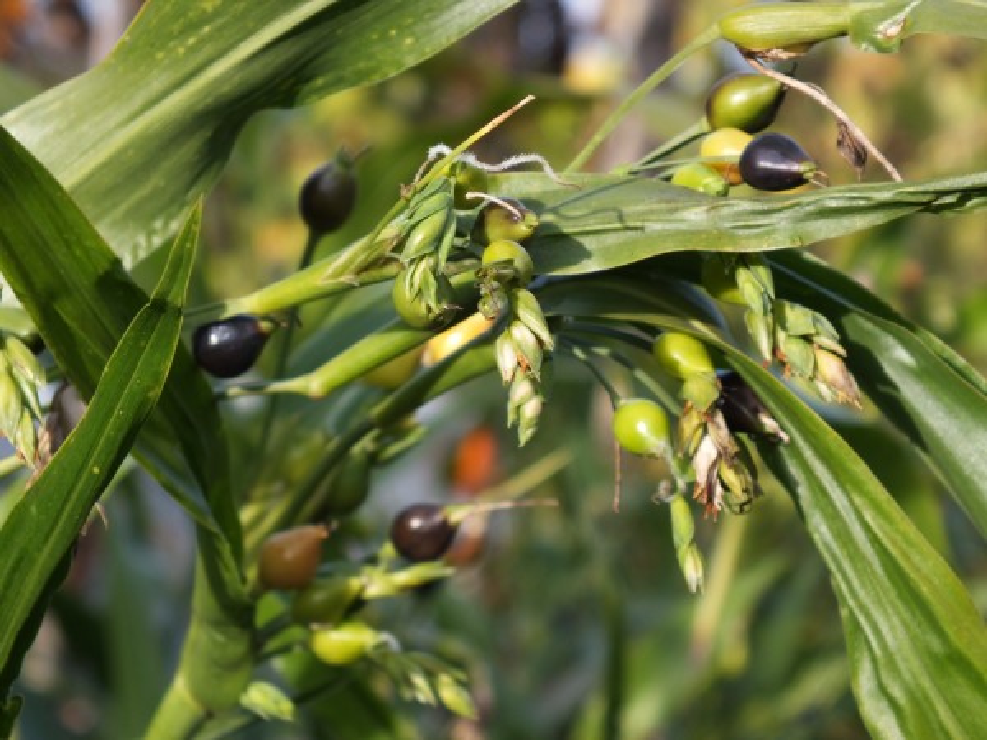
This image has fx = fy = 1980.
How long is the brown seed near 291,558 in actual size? 1.1 cm
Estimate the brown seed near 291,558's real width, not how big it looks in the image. 0.8 cm
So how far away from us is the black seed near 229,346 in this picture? 22.6 cm
